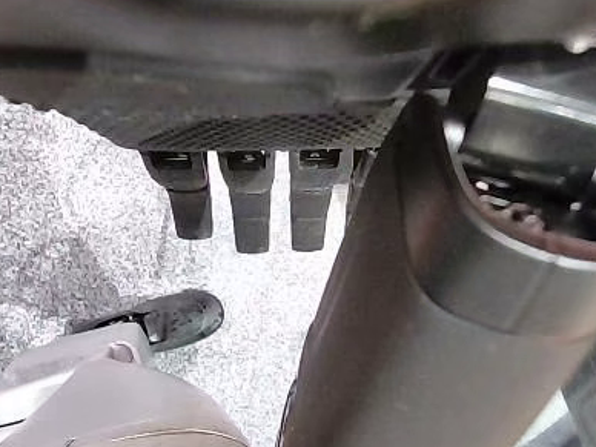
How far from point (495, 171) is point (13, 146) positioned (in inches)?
24.57

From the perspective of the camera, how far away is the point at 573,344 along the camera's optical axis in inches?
2.07

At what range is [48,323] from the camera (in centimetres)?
53.3

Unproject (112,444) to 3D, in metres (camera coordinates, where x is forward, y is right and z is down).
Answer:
(0.134, -0.057, 0.068)

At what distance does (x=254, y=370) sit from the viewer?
0.587 metres

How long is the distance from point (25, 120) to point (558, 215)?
2.076ft

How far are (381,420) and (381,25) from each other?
50mm

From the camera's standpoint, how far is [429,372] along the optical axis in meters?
0.057

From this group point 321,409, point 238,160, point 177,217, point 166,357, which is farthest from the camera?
point 166,357

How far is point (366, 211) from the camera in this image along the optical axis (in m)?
0.062

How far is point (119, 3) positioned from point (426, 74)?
0.035 m

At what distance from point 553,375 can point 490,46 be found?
0.038m

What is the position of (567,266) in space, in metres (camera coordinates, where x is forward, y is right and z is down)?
(0.047, 0.026, 0.004)

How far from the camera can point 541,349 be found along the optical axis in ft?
0.171

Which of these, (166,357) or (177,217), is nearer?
(177,217)

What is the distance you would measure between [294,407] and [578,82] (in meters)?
0.066

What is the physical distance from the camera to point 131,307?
557 mm

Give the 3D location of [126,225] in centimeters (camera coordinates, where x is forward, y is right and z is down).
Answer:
(57.8, -21.5, 0.3)

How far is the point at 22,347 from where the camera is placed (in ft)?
1.706

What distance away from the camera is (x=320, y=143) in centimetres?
9.5

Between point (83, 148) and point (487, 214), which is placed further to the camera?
point (83, 148)

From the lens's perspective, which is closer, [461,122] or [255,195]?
[461,122]

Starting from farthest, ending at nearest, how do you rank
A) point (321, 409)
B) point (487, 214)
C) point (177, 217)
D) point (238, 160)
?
point (177, 217)
point (238, 160)
point (321, 409)
point (487, 214)
